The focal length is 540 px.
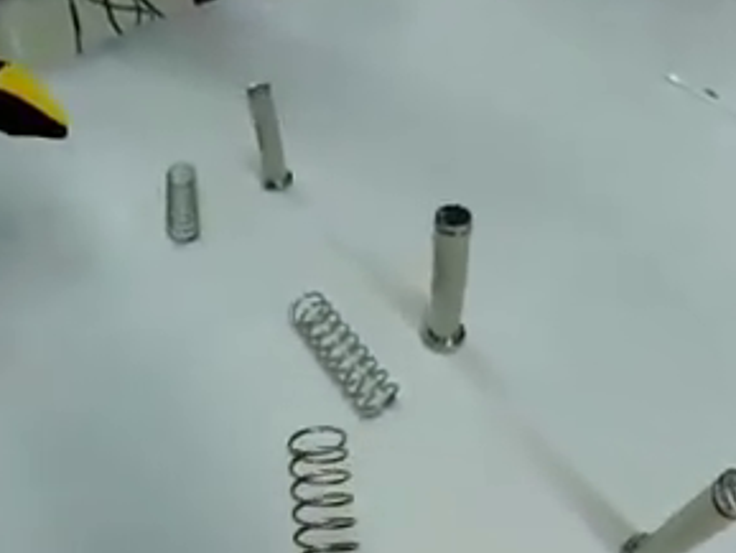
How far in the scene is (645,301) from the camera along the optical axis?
209 mm

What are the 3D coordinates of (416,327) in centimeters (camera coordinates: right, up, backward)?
(1.9, -1.9, -20.4)

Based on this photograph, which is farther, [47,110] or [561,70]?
[561,70]

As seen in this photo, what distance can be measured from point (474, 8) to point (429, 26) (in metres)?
0.081

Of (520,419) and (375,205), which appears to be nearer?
(520,419)

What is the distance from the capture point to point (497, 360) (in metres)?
0.192

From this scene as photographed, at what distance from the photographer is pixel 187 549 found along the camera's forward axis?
145 millimetres

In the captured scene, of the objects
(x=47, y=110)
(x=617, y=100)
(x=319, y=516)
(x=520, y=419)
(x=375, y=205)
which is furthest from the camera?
(x=617, y=100)

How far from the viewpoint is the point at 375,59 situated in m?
0.389

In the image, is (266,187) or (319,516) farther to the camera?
(266,187)

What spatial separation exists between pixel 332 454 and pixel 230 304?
82 millimetres

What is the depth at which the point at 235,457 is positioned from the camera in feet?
0.550

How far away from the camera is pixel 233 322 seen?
210 millimetres

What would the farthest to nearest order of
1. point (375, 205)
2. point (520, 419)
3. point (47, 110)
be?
1. point (375, 205)
2. point (47, 110)
3. point (520, 419)

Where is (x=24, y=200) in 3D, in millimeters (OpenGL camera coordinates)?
(-217, 57, -295)

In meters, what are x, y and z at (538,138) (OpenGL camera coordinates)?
(0.100, 0.082, -0.300)

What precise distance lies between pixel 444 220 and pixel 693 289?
0.139 m

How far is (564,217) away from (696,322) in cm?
8.0

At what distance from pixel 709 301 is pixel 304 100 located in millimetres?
267

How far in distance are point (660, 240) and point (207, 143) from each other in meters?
0.257

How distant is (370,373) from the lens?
0.184 meters

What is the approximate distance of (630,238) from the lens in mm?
238

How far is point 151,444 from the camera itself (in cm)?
17.2
